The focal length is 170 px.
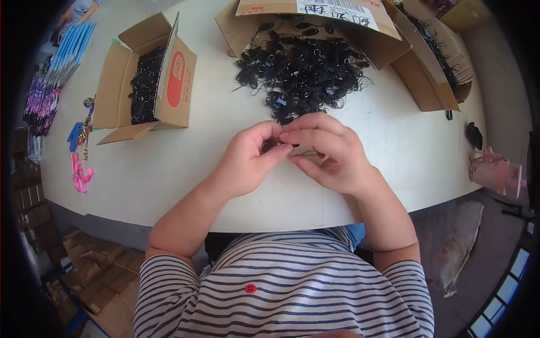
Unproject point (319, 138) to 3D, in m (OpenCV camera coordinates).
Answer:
(0.041, -0.031, 0.166)

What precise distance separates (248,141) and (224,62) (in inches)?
6.95

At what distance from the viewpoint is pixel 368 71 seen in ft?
0.82

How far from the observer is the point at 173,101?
0.21 meters

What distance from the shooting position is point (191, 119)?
0.27 metres

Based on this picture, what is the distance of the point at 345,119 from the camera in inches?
10.50

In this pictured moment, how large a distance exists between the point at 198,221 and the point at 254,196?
104 mm

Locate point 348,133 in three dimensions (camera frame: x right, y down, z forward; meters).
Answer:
(0.075, -0.039, 0.171)

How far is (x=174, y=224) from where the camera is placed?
227 mm

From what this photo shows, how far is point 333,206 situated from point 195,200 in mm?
221

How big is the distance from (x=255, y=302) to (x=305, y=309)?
2.42 inches

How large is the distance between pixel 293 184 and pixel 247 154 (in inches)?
4.51

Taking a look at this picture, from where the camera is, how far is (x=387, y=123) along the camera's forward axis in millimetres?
264

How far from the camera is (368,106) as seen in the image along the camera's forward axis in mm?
262

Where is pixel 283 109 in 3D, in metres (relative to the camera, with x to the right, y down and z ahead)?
(0.010, -0.094, 0.257)

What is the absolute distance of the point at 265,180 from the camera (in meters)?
0.28

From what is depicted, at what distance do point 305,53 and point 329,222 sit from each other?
0.29 meters

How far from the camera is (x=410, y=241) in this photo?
228 millimetres
